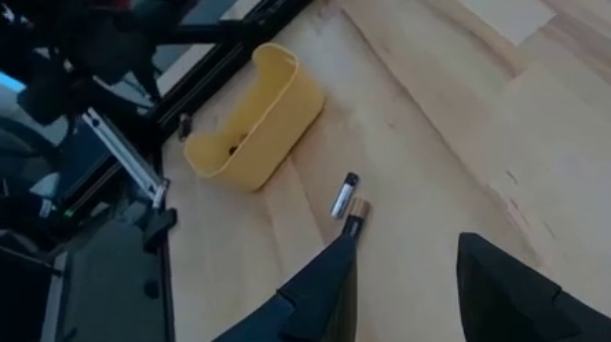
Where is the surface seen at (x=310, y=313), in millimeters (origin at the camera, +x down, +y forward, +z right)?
(22, 67, 1)

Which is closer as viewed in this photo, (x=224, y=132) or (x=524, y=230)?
(x=524, y=230)

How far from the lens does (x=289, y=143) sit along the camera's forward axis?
47.5 cm

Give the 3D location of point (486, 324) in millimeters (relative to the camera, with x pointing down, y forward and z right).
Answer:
(28, 77, 33)

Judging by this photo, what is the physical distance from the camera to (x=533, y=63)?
0.337 metres

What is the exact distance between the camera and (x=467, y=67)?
1.247 feet

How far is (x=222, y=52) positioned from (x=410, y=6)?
302 mm

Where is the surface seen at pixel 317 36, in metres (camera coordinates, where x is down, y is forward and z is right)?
(-0.168, 0.561, 0.016)

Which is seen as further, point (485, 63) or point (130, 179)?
point (130, 179)

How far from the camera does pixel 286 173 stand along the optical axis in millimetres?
474

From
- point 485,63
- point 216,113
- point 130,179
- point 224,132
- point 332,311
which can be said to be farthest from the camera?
point 130,179

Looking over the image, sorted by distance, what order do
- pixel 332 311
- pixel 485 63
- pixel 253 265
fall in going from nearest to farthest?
pixel 332 311, pixel 485 63, pixel 253 265

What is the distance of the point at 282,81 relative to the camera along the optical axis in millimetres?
512

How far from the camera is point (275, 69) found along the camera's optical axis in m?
0.505

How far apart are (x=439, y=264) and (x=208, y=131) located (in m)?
0.407

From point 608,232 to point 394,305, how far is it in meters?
0.151

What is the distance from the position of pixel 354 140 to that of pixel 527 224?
0.625ft

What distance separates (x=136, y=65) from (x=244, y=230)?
20.5 cm

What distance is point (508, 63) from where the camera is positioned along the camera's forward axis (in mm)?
353

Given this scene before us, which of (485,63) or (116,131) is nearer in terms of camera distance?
(485,63)

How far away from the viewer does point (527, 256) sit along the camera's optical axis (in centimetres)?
27.4

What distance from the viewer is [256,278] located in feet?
1.413

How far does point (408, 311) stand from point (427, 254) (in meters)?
0.043
